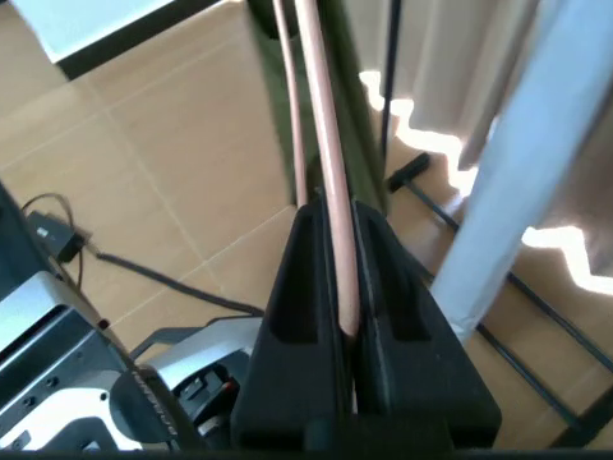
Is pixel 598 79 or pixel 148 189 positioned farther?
pixel 148 189

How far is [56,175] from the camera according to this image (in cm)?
142.9

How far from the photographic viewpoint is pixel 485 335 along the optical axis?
38.91 inches

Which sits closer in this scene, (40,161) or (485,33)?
(485,33)

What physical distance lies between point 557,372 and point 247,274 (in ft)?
2.606

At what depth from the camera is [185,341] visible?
0.832 meters

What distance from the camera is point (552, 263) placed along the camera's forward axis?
102.8 cm

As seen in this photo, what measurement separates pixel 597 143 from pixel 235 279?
2.946ft

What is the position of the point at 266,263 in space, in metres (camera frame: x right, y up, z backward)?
(-0.112, -0.095, -1.157)

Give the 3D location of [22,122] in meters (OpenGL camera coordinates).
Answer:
(-1.091, 0.414, -1.575)

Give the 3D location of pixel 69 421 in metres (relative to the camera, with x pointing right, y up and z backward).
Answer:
(-0.209, -0.168, -0.361)

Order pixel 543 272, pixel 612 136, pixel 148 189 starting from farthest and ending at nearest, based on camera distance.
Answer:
pixel 148 189
pixel 543 272
pixel 612 136

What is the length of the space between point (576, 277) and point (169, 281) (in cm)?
106.6

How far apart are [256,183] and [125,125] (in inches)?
22.62

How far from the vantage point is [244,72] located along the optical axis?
1.481 m

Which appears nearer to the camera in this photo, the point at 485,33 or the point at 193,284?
the point at 485,33

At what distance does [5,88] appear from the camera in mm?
1679

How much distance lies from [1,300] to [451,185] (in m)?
1.052

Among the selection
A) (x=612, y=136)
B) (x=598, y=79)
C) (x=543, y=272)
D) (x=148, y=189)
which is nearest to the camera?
(x=598, y=79)

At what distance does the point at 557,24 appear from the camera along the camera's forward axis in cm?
28.1

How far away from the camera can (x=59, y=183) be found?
4.627ft

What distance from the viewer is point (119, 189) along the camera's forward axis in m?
1.356

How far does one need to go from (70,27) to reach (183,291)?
1.156 meters
